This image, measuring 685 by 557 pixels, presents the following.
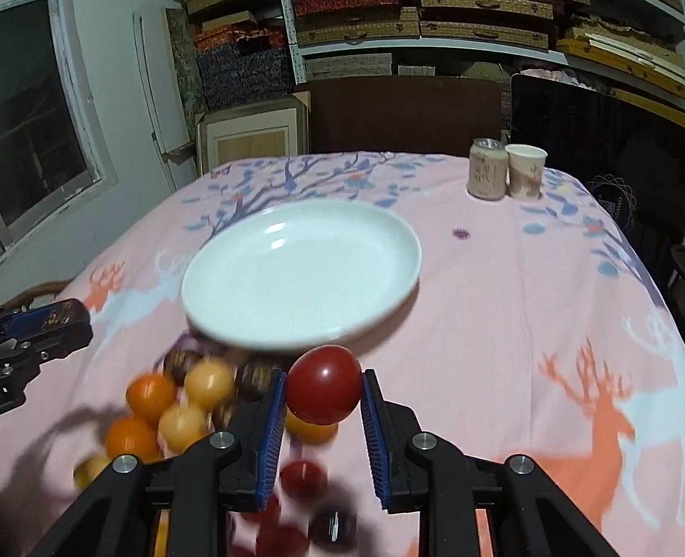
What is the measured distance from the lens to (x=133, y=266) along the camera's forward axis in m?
0.423

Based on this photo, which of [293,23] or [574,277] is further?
[293,23]

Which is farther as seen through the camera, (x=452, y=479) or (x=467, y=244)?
(x=467, y=244)

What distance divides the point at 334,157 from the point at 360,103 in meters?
0.757

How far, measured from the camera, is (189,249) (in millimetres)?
449

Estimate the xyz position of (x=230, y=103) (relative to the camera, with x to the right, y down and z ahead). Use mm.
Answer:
(-588, -957, 1516)

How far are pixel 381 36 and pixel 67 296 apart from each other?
1.376 m

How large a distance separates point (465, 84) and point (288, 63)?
82.4 centimetres

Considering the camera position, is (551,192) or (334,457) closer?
(334,457)

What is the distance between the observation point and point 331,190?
55.7 cm

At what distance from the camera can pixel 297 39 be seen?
1.172 metres

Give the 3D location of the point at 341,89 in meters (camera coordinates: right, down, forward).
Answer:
(0.006, -0.828, 1.260)

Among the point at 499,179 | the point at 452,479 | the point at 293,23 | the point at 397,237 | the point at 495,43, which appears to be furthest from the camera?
the point at 293,23

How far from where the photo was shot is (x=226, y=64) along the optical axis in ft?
4.539

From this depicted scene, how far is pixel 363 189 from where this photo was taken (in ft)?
1.797

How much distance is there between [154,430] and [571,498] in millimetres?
314

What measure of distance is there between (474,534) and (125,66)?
177.4 cm

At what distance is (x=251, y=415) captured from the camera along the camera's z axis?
89 mm

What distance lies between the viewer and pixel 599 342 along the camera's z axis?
23.7cm

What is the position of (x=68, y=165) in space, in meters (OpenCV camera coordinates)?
(-1.214, -0.536, 1.011)

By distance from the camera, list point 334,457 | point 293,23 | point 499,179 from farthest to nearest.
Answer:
point 293,23
point 499,179
point 334,457

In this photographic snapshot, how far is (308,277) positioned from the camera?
35.7 cm

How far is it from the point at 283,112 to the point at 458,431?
146.8cm
